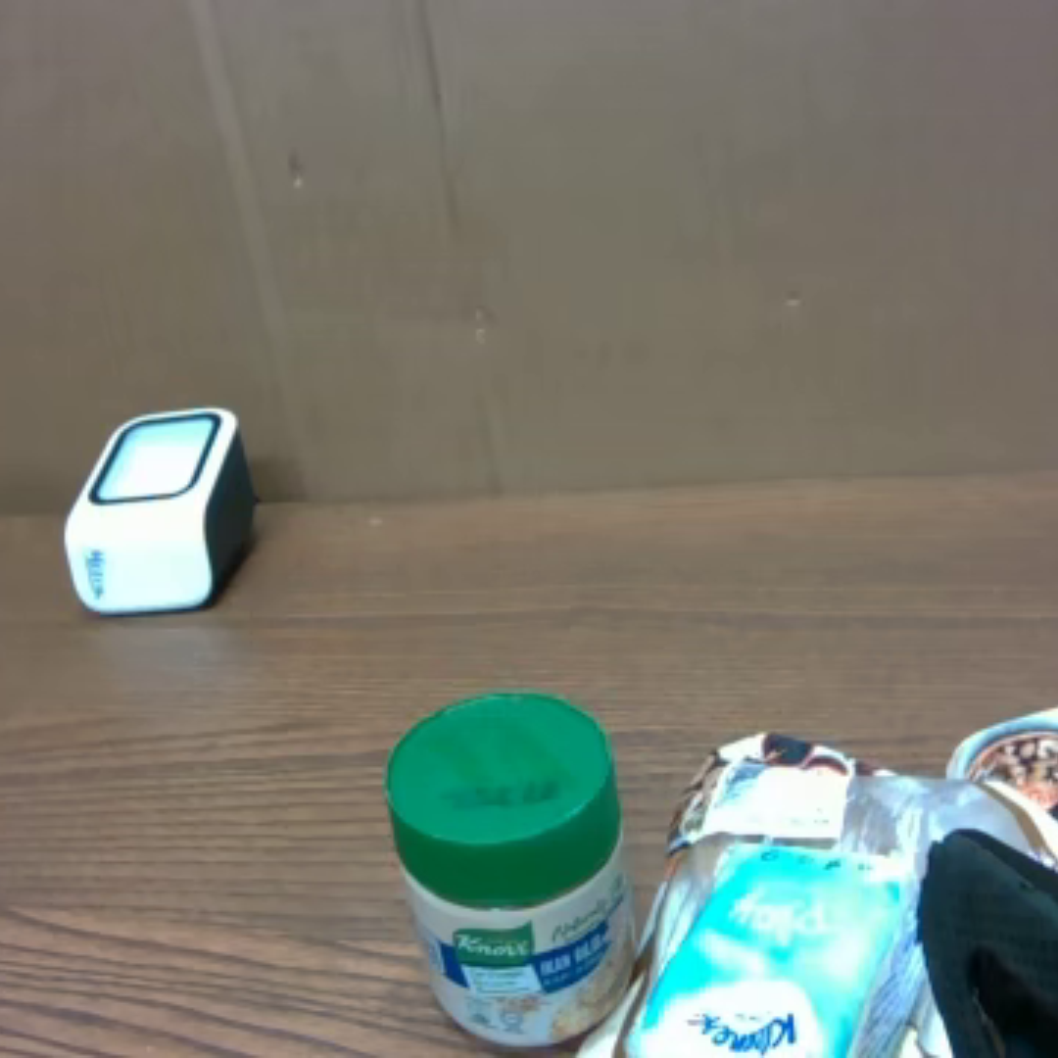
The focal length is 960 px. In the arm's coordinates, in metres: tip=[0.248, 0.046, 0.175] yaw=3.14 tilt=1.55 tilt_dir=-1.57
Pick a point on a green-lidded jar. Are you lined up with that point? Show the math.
Green-lidded jar: at (498, 777)
Going straight down, the gripper lands: below the image
Gap right in the image ≈ -0.008 m
Gap up in the image ≈ 0.138 m
Image right, in the arm's axes = (cos(yaw), sin(yaw)) = (cos(3.14), sin(3.14)) = (-1.000, 0.002)
Image up, in the arm's axes = (-sin(yaw), cos(yaw)) = (-0.002, -1.000)
Move = gap right × image right + gap up × image up = -0.008 × (-1.000, 0.002) + 0.138 × (-0.002, -1.000) = (0.008, -0.138) m
Goal = tip + move = (0.248, 0.046) + (0.008, -0.138) = (0.256, -0.092) m
Distance to move = √(0.008² + (-0.138)²) = 0.138 m
Lined up (within 0.02 m)? 0.138 ≥ 0.02, so no
